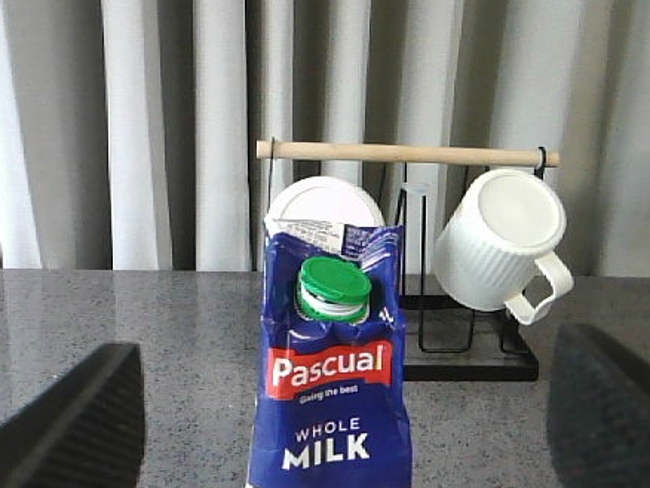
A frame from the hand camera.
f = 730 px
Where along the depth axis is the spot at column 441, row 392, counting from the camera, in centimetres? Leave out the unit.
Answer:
57.6
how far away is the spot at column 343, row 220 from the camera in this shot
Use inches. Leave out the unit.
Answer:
20.2
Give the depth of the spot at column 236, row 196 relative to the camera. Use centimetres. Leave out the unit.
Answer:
74.1
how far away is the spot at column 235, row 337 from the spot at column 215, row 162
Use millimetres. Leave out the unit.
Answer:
184
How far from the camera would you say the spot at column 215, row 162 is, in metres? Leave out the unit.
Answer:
0.726
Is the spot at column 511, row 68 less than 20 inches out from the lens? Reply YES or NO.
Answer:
NO.
